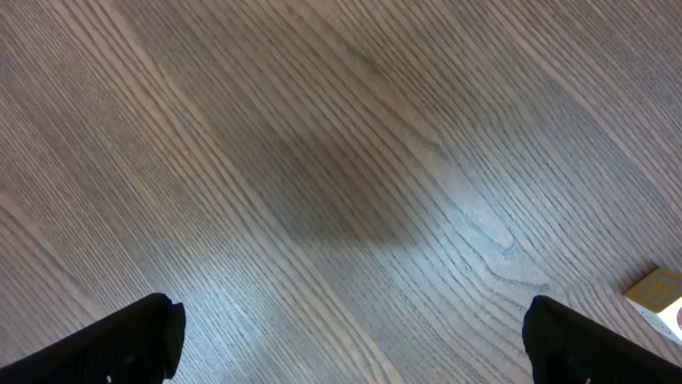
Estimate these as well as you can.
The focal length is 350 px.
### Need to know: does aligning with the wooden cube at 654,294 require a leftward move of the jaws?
no

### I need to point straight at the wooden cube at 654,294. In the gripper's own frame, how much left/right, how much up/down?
right: 0.192 m and down: 0.077 m

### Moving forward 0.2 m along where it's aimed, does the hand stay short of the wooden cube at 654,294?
no

